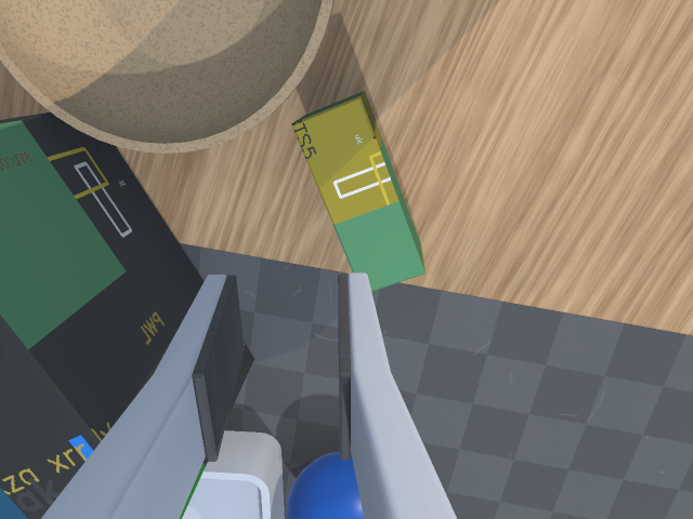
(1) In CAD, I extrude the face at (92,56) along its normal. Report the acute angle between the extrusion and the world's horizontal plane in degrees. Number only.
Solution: 55
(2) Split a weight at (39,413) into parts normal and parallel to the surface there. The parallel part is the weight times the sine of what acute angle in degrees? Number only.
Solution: 0
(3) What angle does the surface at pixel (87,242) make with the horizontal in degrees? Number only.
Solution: 90
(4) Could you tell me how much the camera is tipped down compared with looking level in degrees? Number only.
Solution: 70
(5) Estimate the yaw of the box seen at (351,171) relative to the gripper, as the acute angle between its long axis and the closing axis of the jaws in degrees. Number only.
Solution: 69
